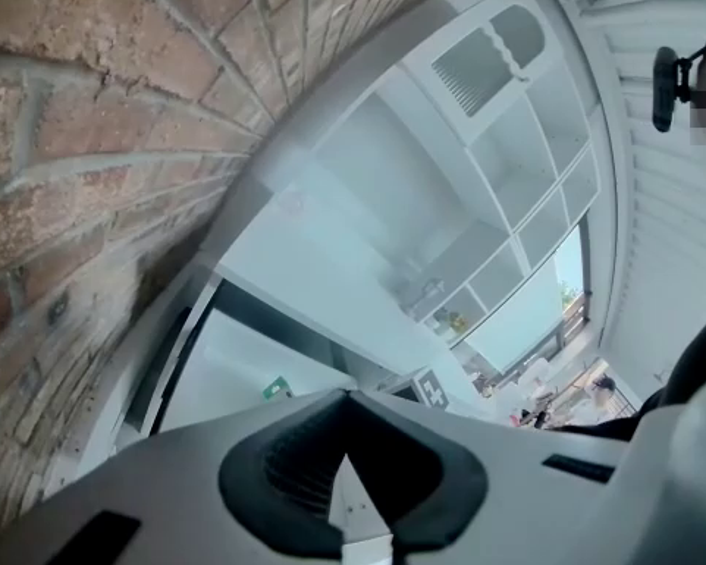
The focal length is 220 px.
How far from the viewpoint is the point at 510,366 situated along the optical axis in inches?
105.30

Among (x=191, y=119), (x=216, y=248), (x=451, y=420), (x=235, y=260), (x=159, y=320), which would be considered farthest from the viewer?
(x=216, y=248)

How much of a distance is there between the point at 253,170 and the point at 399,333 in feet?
2.57

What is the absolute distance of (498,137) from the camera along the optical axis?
772 millimetres

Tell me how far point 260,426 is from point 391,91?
845 millimetres

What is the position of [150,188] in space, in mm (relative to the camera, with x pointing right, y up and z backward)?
(-241, 114, -195)

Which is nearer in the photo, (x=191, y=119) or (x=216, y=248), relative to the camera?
(x=191, y=119)

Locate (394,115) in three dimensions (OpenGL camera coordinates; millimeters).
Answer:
(162, 639, -725)

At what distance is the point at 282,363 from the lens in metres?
0.42

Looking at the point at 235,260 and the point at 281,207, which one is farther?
the point at 281,207

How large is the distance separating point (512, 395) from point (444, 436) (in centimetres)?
304.9

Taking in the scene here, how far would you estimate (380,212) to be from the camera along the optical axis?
939mm

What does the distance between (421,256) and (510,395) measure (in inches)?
92.62

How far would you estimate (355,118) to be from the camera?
0.72 meters

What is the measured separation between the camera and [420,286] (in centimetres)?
88.4

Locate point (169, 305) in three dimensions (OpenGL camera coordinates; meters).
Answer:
(-0.583, -0.074, -0.577)

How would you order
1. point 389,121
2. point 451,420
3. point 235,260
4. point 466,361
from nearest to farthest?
point 451,420 < point 235,260 < point 389,121 < point 466,361

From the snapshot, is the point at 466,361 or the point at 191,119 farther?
the point at 466,361

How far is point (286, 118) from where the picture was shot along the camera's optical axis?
626 mm

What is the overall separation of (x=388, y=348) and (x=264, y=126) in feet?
2.04

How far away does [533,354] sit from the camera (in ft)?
8.66

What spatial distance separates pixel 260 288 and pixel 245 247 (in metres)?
0.09

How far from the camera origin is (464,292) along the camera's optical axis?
103.9cm
